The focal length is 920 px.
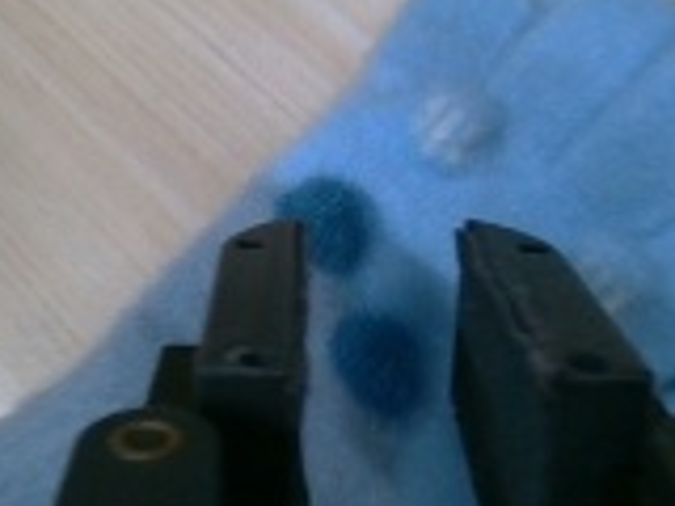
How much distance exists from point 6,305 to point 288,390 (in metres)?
0.096

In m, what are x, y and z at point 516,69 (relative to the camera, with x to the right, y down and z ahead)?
(0.027, -0.028, 0.141)

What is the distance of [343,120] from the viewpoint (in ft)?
0.431

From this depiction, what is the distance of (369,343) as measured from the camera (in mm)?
99

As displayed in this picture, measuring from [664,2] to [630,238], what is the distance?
1.66 inches

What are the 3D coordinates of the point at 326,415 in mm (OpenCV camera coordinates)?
(-1, 18, 103)

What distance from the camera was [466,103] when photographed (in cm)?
13.3

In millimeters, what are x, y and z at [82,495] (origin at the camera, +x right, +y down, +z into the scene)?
(-18, 17, 63)

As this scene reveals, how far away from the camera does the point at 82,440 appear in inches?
2.76

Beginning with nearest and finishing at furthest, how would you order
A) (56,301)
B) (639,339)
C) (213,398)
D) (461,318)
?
(213,398) → (461,318) → (639,339) → (56,301)

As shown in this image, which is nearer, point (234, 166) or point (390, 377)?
point (390, 377)

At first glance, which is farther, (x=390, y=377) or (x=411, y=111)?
(x=411, y=111)

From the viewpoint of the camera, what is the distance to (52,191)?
0.520ft

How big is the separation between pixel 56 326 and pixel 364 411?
74 millimetres

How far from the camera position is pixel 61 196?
6.23 inches

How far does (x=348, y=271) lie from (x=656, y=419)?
1.62 inches

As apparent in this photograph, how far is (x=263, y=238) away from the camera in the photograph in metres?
0.097

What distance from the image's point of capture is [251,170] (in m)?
0.154

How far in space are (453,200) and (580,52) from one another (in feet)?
0.115

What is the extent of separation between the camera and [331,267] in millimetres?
105

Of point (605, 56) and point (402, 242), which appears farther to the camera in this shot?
point (605, 56)

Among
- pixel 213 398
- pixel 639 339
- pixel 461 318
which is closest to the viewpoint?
pixel 213 398

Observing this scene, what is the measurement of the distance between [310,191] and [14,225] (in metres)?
0.064
